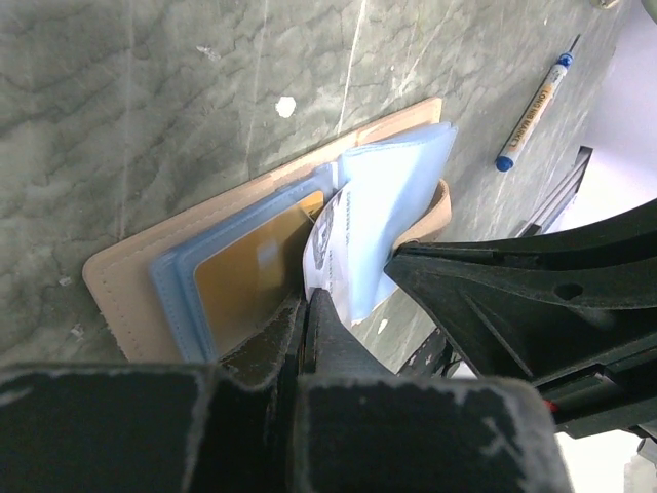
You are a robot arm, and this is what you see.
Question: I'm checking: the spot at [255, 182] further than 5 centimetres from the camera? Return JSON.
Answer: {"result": true}

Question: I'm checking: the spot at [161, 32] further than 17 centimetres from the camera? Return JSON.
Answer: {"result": false}

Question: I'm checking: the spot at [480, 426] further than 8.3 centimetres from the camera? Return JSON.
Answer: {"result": false}

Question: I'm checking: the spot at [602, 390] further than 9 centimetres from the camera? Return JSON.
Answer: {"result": true}

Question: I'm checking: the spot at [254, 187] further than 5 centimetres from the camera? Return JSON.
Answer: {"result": true}

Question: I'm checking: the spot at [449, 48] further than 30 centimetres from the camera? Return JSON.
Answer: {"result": false}

